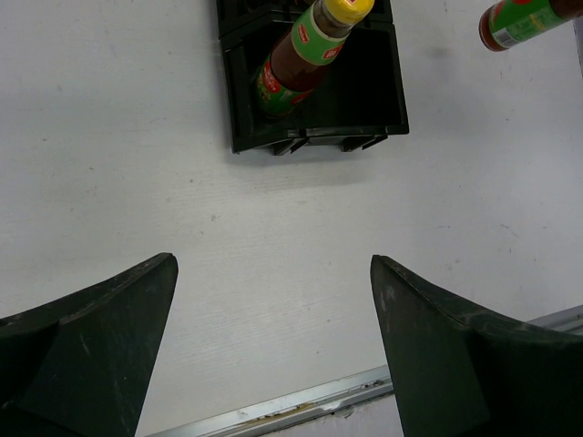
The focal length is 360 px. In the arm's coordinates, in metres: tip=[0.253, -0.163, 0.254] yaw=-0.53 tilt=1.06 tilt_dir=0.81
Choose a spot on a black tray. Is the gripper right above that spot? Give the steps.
Black tray: pixel (357, 108)
Where the gripper would land: (197, 265)
Offset right in the picture ≈ 0.186 m
Offset up in the picture ≈ 0.193 m
Picture right, in the arm's axes = (cos(yaw), sin(yaw)) = (cos(-0.53), sin(-0.53)) = (0.863, -0.506)
Picture up, in the arm's axes = (-sin(yaw), cos(yaw)) = (0.506, 0.863)
Move = offset right × picture right + offset up × picture up = 0.186 × (0.863, -0.506) + 0.193 × (0.506, 0.863) = (0.258, 0.072) m
Goal = tip + move = (0.253, -0.163) + (0.258, 0.072) = (0.511, -0.091) m
Length of the move = √(0.258² + 0.072²) = 0.268 m
Lined up (within 0.02 m)? 0.268 ≥ 0.02, so no
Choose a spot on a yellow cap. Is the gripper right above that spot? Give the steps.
Yellow cap: pixel (347, 14)
Where the gripper would land: (197, 265)
Offset right in the picture ≈ 0.065 m
Offset up in the picture ≈ 0.161 m
Picture right, in the arm's axes = (cos(yaw), sin(yaw)) = (cos(-0.53), sin(-0.53)) = (0.863, -0.506)
Picture up, in the arm's axes = (-sin(yaw), cos(yaw)) = (0.506, 0.863)
Move = offset right × picture right + offset up × picture up = 0.065 × (0.863, -0.506) + 0.161 × (0.506, 0.863) = (0.138, 0.106) m
Goal = tip + move = (0.253, -0.163) + (0.138, 0.106) = (0.391, -0.057) m
Length of the move = √(0.138² + 0.106²) = 0.174 m
Lined up (within 0.02 m)? 0.174 ≥ 0.02, so no
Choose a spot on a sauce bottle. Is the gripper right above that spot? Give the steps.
Sauce bottle: pixel (294, 68)
Where the gripper would land: (197, 265)
Offset right in the picture ≈ 0.060 m
Offset up in the picture ≈ 0.164 m
Picture right, in the arm's axes = (cos(yaw), sin(yaw)) = (cos(-0.53), sin(-0.53)) = (0.863, -0.506)
Picture up, in the arm's axes = (-sin(yaw), cos(yaw)) = (0.506, 0.863)
Move = offset right × picture right + offset up × picture up = 0.060 × (0.863, -0.506) + 0.164 × (0.506, 0.863) = (0.135, 0.111) m
Goal = tip + move = (0.253, -0.163) + (0.135, 0.111) = (0.388, -0.052) m
Length of the move = √(0.135² + 0.111²) = 0.175 m
Lined up (within 0.02 m)? 0.175 ≥ 0.02, so no
